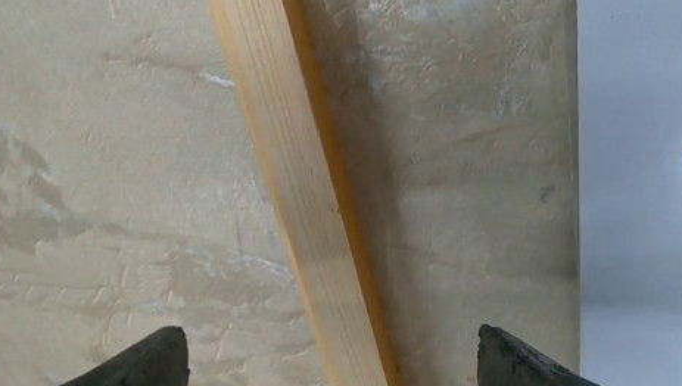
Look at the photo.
### Distance of pixel (482, 236) relative to pixel (588, 330) in centimetres? Digits only.
4

### What's the camera's distance to pixel (482, 236) in centimetres? Digits only.
16

### Pick the farther one: pixel (588, 330) or pixel (68, 174).
pixel (68, 174)

### Straight-line distance, pixel (68, 174) to pixel (419, 255) in centimetres? Digits only.
12

### Tell me the distance from the viewpoint to pixel (382, 341). In centimetres, please. Digits only.
18

### What's the straight distance from pixel (205, 321) over to pixel (616, 370) in centimetres? Digits only.
13

